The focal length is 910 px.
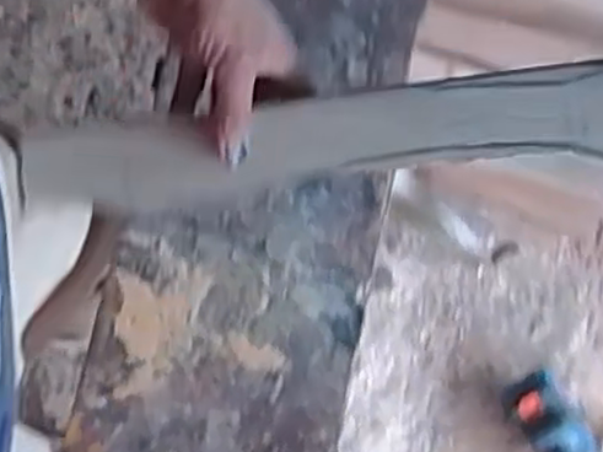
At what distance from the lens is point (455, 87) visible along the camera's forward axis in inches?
22.69

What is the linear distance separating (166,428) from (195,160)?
0.242m

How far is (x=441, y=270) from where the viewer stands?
1400mm

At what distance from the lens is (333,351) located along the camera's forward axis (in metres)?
0.746

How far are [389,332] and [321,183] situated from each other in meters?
0.703

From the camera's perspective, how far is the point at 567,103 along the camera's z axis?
0.560 meters

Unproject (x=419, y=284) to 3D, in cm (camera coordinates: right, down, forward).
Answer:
(18.1, 8.9, 140.5)

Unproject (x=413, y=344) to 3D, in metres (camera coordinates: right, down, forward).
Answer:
(0.170, 0.180, 1.399)

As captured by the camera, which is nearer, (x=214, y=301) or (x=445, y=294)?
(x=214, y=301)

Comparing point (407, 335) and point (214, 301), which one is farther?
point (407, 335)

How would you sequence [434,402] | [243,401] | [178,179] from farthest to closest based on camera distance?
1. [434,402]
2. [243,401]
3. [178,179]

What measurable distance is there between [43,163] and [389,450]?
885 mm

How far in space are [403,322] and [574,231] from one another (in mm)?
292

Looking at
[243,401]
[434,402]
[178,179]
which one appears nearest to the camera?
[178,179]

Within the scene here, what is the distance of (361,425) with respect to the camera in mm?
1368

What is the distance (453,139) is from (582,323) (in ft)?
2.970

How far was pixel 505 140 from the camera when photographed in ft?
1.879

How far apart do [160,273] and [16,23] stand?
0.877 metres

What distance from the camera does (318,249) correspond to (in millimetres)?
739

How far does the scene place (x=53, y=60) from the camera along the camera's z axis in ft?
4.826

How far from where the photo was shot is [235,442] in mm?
728

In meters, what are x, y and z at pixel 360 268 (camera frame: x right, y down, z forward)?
(0.048, 0.035, 0.751)

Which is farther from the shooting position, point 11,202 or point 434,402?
point 434,402
